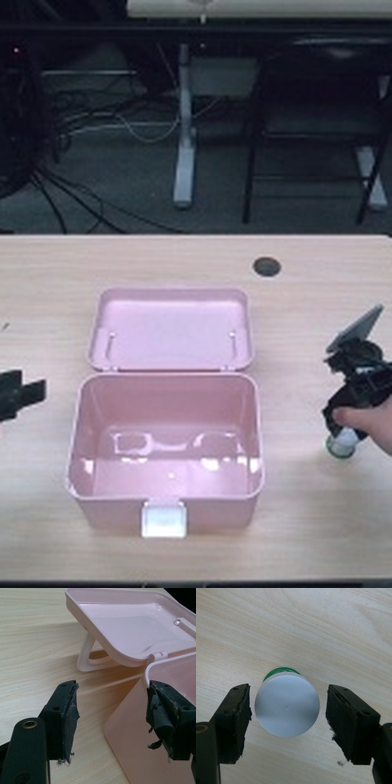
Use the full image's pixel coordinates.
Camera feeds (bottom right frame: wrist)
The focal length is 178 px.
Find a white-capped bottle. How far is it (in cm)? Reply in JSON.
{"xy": [286, 705], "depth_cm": 8.9}
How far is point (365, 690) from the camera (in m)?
0.16
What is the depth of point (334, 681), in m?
0.16
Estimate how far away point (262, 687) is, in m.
0.09
